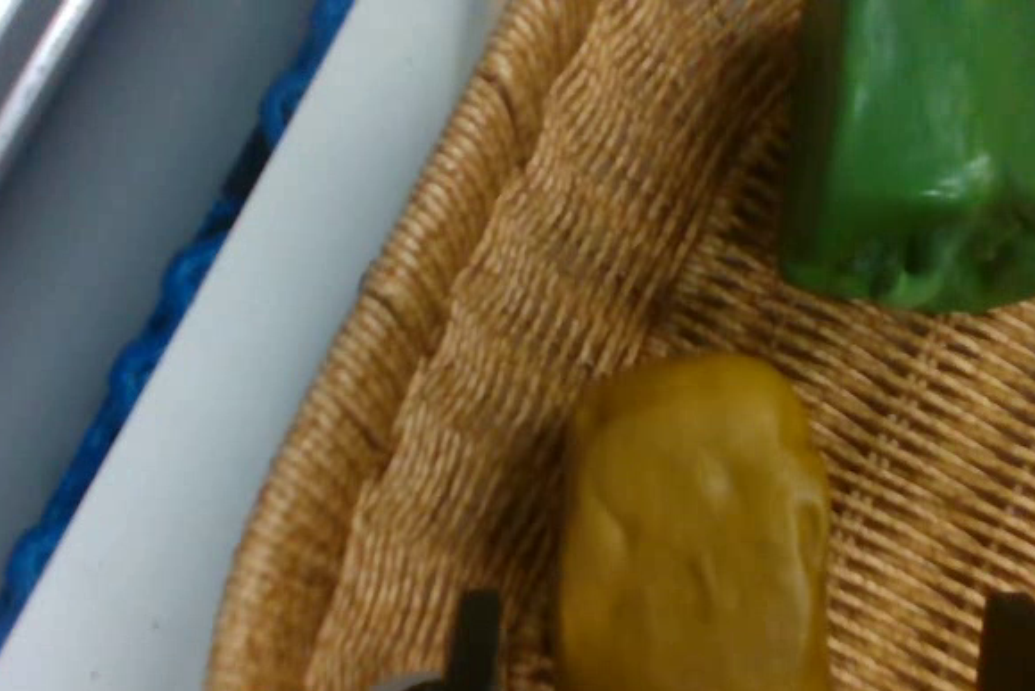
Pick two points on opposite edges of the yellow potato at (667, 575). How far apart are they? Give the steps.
Physical size ≈ 5.1 cm
Edge pixels: (558, 579), (827, 570)
Size in pixels = √((827 − 558)² + (579 − 570)²) = 269 px
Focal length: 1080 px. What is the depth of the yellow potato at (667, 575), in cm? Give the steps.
Distance from the camera = focal length × physical size / size in pixels = 1080 × 5.1 / 269 = 20.5 cm
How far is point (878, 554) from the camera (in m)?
0.248
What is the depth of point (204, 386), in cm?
28.3
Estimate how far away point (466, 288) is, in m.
0.239
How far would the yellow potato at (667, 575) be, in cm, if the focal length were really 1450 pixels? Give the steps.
Distance from the camera = focal length × physical size / size in pixels = 1450 × 5.1 / 269 = 27.5 cm
